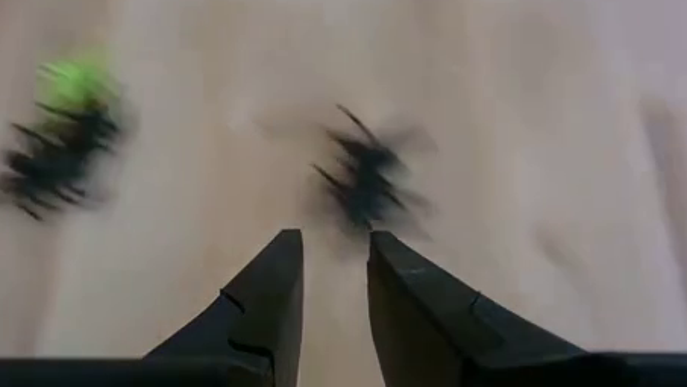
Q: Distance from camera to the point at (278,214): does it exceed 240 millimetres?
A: no
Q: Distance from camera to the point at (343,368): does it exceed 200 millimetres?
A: no
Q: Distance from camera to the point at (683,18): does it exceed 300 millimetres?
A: no
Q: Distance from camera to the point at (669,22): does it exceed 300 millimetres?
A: no
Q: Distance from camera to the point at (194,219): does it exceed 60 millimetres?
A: yes
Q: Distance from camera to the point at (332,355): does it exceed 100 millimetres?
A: yes
